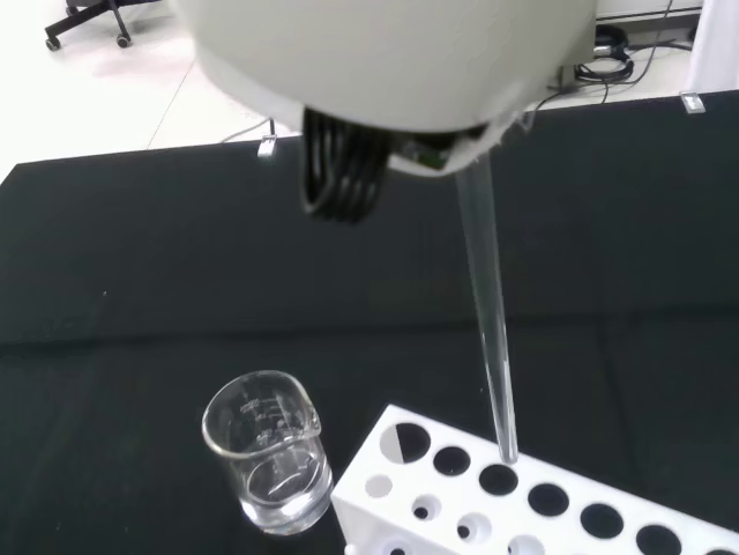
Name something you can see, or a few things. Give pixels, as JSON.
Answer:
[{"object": "beaker", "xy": [268, 464]}]

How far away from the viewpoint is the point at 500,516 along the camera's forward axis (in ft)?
1.25

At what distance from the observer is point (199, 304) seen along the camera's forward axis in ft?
2.23

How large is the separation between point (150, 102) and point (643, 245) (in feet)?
8.04

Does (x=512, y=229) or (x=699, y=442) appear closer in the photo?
(x=699, y=442)

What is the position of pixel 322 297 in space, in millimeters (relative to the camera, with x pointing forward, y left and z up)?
(660, 47, -18)

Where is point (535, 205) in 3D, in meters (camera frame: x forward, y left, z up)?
(0.716, -0.164, 0.075)

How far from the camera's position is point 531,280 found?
2.088ft

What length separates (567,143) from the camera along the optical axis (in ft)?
2.59

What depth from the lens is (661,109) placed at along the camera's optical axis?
2.665 ft

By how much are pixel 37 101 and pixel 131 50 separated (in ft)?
1.60

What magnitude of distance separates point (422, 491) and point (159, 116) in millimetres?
2492

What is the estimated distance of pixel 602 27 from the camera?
2670mm

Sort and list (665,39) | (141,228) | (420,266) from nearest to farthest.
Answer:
(420,266)
(141,228)
(665,39)

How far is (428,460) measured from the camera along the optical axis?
41.2 cm

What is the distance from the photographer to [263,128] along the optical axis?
246.5 centimetres

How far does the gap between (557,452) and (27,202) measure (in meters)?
0.69

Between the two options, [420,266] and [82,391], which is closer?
[82,391]
